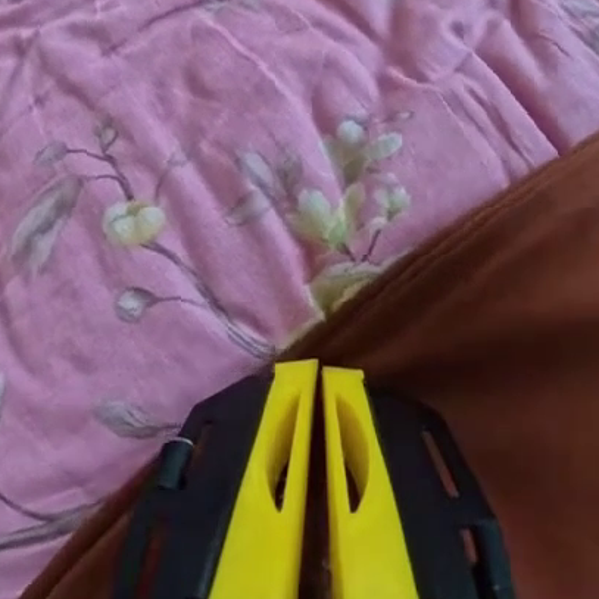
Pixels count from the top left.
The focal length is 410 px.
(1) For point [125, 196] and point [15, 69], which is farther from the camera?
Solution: point [15, 69]
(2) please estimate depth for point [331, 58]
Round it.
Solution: around 21 cm
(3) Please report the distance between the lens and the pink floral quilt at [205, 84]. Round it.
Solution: around 21 cm
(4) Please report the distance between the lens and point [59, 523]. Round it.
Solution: around 16 cm
